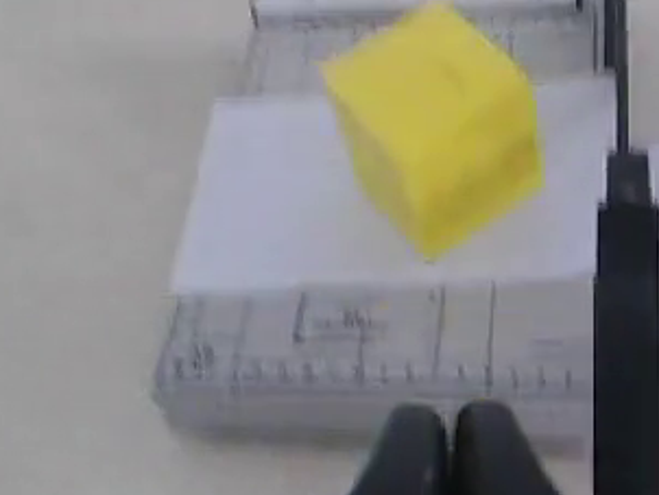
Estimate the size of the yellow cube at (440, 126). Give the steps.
Real span ≈ 8.8 cm
Opposite edges: (378, 33), (499, 214)
Span in pixels = √((499 - 378)² + (214 - 33)²) = 218 px
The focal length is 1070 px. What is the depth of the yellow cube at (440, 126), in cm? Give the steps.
Distance from the camera = focal length × real span / span in pixels = 1070 × 8.8 / 218 = 43.2 cm
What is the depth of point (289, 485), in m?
0.428
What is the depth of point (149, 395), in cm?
46.3
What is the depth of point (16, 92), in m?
0.596
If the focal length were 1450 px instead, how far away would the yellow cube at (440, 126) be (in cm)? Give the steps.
Distance from the camera = focal length × real span / span in pixels = 1450 × 8.8 / 218 = 58.5 cm
